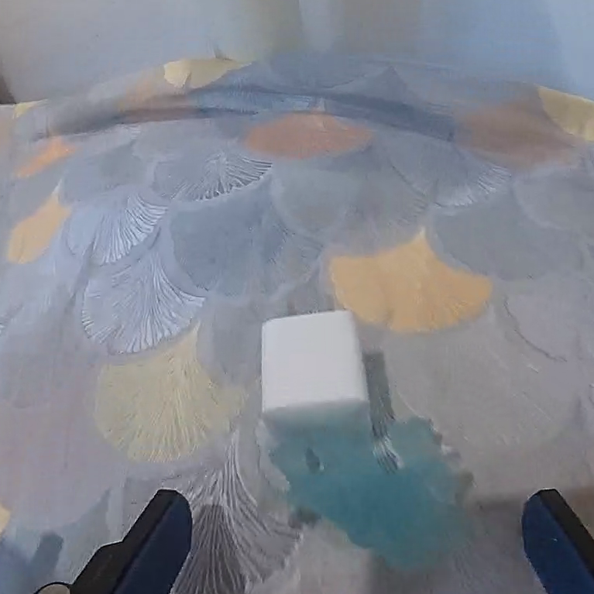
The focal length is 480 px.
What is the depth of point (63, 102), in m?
0.24
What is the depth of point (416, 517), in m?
0.11
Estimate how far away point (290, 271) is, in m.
0.17
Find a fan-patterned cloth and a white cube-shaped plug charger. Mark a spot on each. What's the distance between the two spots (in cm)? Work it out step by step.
Fan-patterned cloth: pixel (53, 344), depth: about 16.0 cm
White cube-shaped plug charger: pixel (315, 386), depth: about 11.5 cm
Offset in the image plane: about 10.9 cm
Depth offset = 16.0 - 11.5 = 4.5 cm
Straight-line distance = sqrt(offset in the image plane^2 + depth offset^2) = sqrt(10.9^2 + 4.5^2) = 11.8 cm
